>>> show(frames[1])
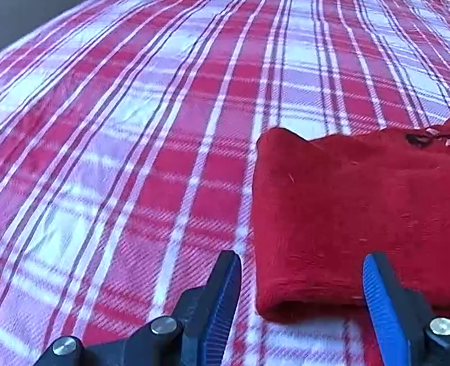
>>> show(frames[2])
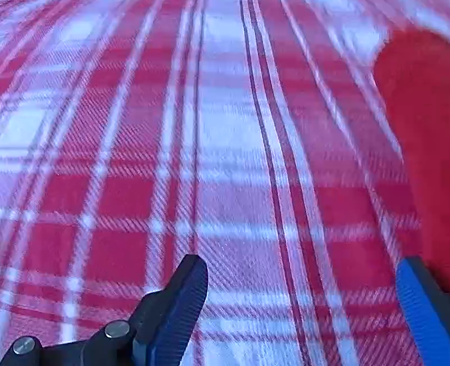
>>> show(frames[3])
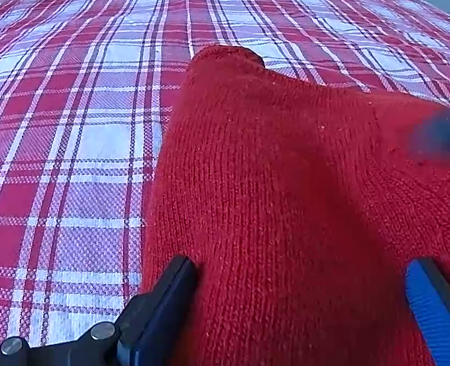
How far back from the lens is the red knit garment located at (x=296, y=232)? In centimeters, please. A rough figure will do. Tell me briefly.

12 centimetres or so.

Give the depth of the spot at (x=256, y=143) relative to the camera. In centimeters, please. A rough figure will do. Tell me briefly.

Somewhere near 16 centimetres.

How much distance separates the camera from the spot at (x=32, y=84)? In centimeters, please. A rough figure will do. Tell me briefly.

Maybe 32 centimetres.

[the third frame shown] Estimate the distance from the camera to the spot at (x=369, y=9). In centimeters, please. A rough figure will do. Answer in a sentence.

It's roughly 62 centimetres from the lens.

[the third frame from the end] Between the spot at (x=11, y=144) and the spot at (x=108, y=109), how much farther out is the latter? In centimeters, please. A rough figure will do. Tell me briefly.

5 centimetres behind.

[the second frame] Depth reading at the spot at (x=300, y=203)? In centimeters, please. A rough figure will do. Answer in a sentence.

It's about 19 centimetres away.

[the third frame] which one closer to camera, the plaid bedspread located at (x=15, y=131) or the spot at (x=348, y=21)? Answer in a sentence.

It's the plaid bedspread located at (x=15, y=131).

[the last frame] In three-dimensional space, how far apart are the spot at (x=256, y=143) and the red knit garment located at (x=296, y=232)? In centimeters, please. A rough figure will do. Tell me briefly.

Looks like 5 centimetres.

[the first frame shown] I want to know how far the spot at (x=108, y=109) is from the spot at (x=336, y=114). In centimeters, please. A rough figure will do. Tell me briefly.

23 centimetres

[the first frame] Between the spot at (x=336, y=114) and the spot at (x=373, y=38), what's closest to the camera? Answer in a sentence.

I'd say the spot at (x=336, y=114).

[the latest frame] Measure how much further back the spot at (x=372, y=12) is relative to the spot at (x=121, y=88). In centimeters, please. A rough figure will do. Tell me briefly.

Just about 29 centimetres.

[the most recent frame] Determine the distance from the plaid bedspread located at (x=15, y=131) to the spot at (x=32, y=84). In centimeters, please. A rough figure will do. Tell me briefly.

approx 9 centimetres

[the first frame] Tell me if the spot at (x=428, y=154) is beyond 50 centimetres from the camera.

no

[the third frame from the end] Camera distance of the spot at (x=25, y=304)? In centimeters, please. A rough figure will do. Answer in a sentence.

It's about 18 centimetres away.

